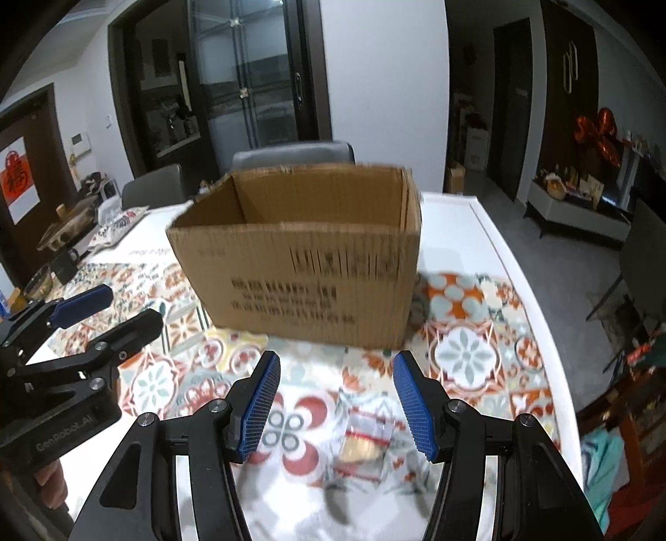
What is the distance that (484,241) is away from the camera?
409 millimetres

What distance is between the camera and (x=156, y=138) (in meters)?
2.046

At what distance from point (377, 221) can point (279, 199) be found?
13.2 centimetres

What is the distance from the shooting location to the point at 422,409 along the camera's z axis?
0.077 meters

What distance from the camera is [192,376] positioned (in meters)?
0.253

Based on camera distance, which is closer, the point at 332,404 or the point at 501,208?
the point at 332,404

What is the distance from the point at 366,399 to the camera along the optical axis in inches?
8.86

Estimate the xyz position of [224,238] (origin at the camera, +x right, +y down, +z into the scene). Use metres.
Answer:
(-0.088, -0.027, 0.197)

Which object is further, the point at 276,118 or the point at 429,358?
the point at 276,118

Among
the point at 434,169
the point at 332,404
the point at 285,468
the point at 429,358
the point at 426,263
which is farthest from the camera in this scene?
the point at 434,169

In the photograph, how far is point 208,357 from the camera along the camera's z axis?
0.901ft

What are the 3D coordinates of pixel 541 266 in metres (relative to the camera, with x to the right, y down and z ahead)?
(1.485, -0.059, 1.388)

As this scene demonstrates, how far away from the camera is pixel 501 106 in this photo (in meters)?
2.078

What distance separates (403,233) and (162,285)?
426mm

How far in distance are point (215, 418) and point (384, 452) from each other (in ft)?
0.579

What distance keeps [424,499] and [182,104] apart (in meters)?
3.754

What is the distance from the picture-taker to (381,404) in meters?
0.219

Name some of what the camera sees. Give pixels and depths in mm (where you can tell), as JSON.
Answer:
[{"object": "clear-wrapped snack packet", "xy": [364, 441]}, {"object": "table", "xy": [478, 216], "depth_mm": 482}, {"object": "cardboard box", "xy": [299, 258], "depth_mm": 196}]
